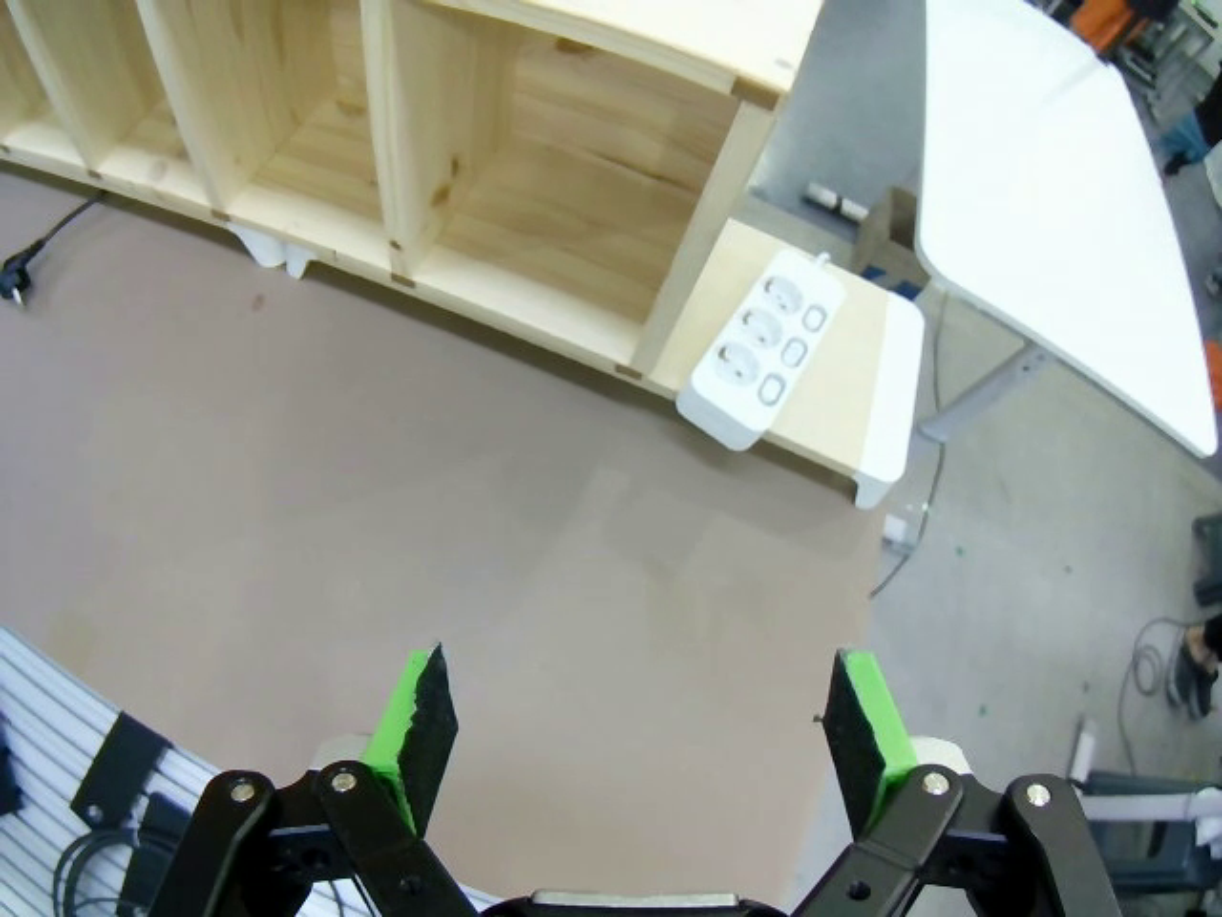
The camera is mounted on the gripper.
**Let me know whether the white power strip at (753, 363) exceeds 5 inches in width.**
no

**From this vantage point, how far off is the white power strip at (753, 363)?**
50.6 centimetres

